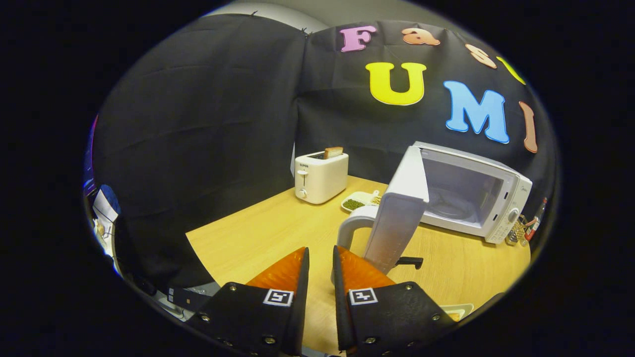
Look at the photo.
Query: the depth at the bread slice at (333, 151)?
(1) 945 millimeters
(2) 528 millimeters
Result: 2
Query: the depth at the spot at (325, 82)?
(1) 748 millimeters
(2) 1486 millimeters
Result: 1
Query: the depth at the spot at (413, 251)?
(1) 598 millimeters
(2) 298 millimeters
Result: 2
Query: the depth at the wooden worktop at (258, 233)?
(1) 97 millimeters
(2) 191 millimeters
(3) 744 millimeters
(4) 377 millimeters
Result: 4
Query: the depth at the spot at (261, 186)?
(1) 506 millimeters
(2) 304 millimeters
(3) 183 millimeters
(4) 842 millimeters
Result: 4
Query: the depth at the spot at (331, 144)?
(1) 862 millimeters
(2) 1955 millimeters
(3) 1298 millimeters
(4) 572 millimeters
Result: 1
